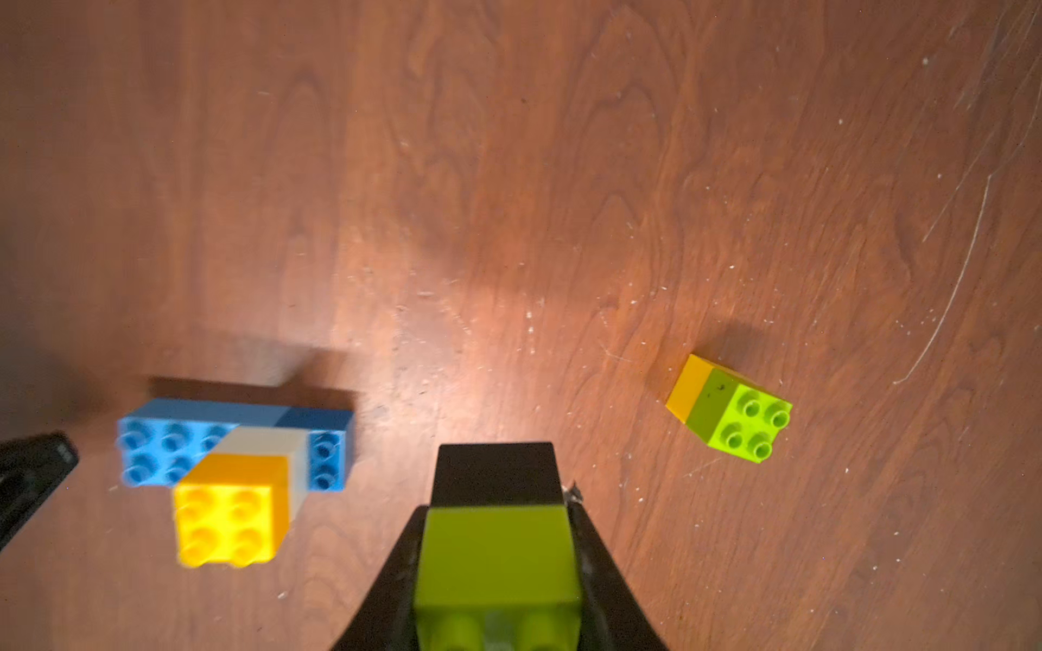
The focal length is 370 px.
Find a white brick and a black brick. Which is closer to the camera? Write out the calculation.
White brick: at (265, 444), depth ≈ 14.9 cm
Black brick: at (496, 470), depth ≈ 8.9 cm
Comparison: 8.9 < 14.9
Closer: black brick
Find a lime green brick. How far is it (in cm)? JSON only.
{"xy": [496, 557], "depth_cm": 7.1}
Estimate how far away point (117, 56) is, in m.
0.138
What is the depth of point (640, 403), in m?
0.204
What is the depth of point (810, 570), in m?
0.252
